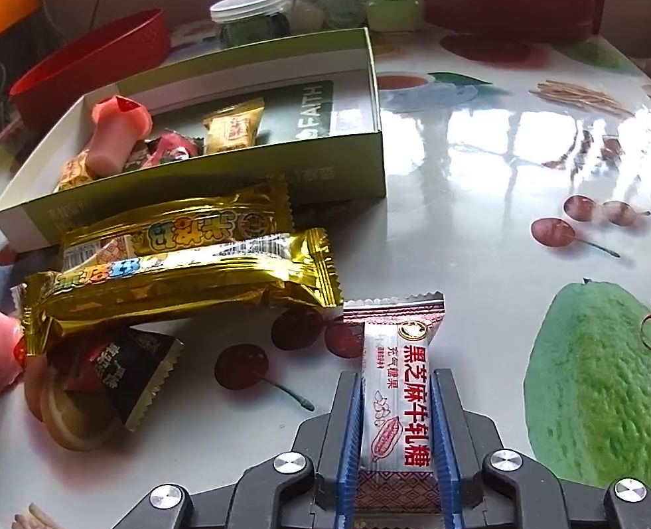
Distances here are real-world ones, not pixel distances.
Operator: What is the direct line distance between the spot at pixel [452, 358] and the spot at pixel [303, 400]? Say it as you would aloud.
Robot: five centimetres
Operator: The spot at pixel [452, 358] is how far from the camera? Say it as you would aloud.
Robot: thirteen centimetres
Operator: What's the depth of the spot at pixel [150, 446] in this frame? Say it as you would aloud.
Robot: thirteen centimetres
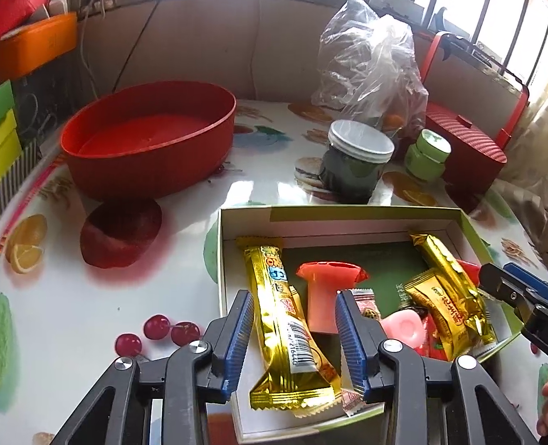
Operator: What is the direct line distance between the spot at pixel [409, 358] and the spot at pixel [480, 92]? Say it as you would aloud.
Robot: sixty-eight centimetres
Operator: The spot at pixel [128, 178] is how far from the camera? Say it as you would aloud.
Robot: nineteen centimetres
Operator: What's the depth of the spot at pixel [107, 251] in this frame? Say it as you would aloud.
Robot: eighteen centimetres
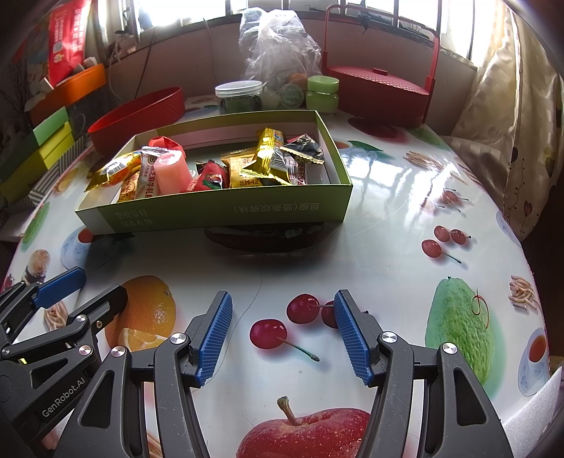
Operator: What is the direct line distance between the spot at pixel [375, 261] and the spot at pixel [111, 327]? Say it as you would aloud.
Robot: nineteen centimetres
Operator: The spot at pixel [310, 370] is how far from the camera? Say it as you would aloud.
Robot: ten centimetres
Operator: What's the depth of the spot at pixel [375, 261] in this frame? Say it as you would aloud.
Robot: fourteen centimetres
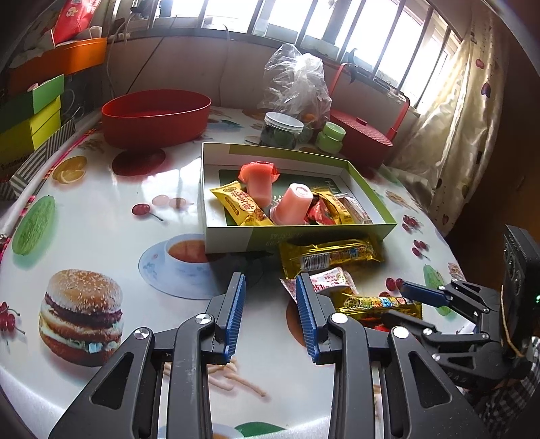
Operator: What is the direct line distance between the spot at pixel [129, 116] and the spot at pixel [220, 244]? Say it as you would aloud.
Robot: thirty-nine centimetres
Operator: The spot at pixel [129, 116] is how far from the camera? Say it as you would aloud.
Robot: thirty-two centimetres
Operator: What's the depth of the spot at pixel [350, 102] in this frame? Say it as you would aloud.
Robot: fifty-five centimetres
